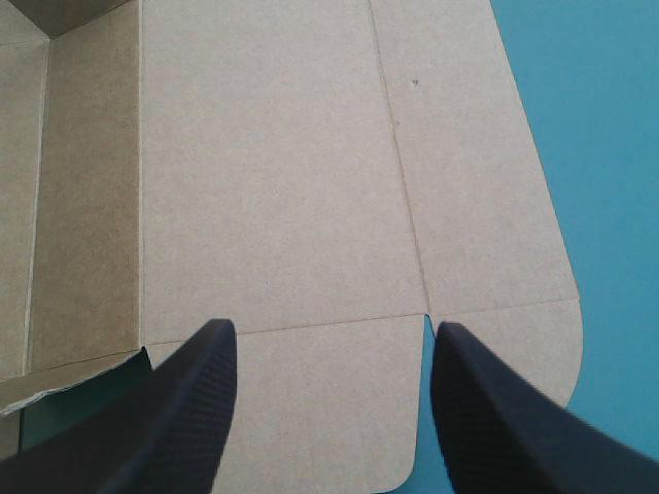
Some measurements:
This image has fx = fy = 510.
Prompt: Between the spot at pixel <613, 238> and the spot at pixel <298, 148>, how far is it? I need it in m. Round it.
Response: approximately 0.23 m

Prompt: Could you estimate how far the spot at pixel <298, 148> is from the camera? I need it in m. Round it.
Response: approximately 0.39 m

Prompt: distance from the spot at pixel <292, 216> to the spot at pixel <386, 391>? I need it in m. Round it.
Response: approximately 0.13 m

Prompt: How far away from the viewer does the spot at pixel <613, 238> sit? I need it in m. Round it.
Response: approximately 0.35 m

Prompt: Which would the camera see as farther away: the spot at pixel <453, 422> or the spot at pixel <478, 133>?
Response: the spot at pixel <478, 133>

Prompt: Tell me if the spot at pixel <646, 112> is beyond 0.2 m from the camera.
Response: yes

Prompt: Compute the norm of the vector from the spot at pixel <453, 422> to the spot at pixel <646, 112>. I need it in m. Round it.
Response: approximately 0.37 m

